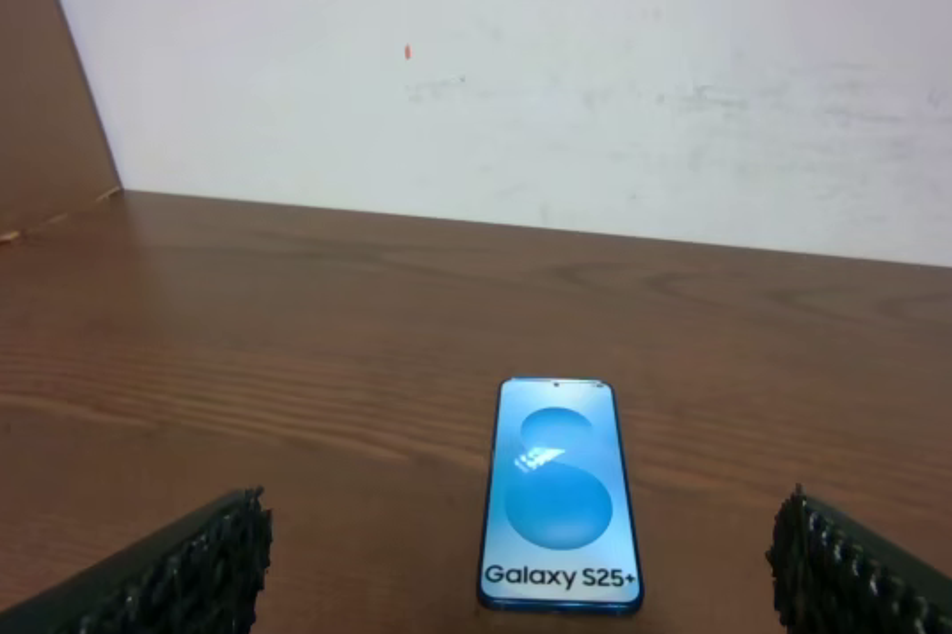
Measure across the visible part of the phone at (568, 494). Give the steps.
Actual size ~ 7.5 cm
Opposite edges: (487, 492), (629, 497)
Size in pixels = sqrt((629 - 487)**2 + (497 - 492)**2) = 142 px
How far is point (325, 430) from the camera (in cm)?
34.5
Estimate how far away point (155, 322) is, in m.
0.43
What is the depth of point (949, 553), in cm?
28.9
